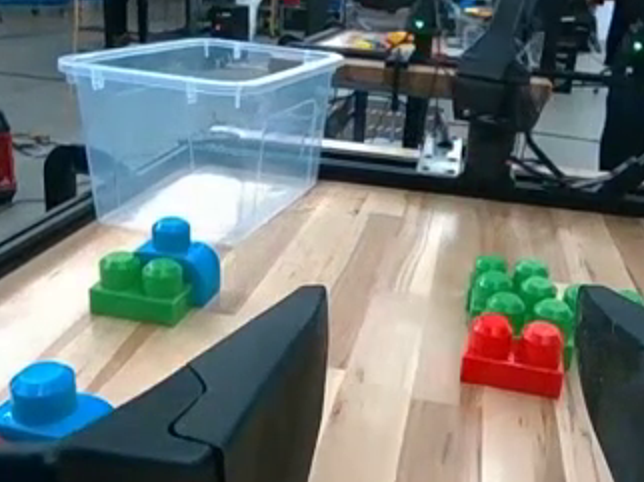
Seen from the wrist camera, the red two-stud block at (509, 363) is offset from the fingertips by 6 cm to the right.
In this image, the small green plastic block at (141, 293) sits on the gripper's left.
The gripper's remaining advance to be level with the red two-stud block at (509, 363) is 25 cm.
To be level with the small blue plastic block at (171, 243), the gripper must still advance 33 cm.
